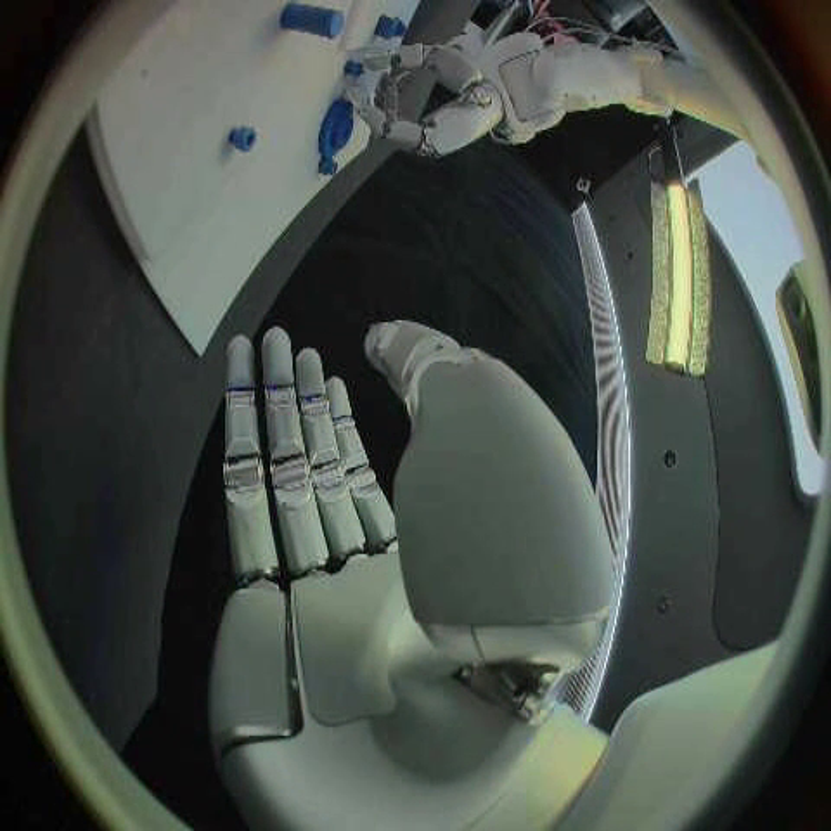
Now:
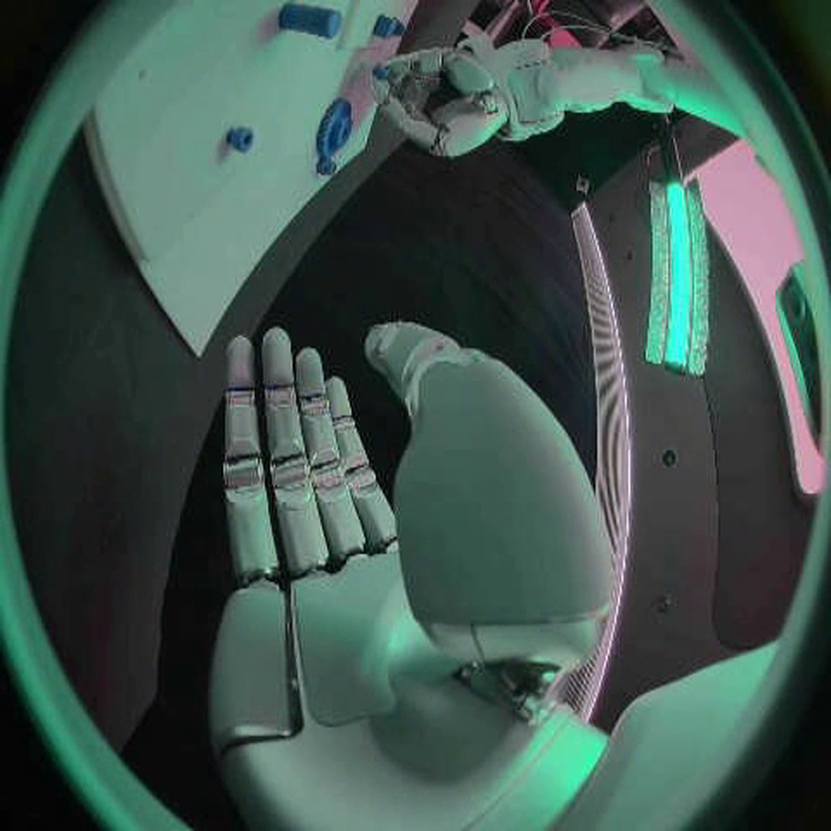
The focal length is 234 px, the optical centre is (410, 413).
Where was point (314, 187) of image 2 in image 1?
[315, 187]
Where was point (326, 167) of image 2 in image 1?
[327, 167]
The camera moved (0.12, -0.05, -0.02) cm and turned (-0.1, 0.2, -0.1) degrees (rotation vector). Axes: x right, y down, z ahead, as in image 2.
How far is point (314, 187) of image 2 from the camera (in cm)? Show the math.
Same point in image 1: (315, 187)
Lens distortion: too large to triangulate
Estimated depth ≈ 23.9 cm
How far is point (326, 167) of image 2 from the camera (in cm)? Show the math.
Same point in image 1: (327, 167)
Lens distortion: too large to triangulate
Estimated depth ≈ 21.6 cm
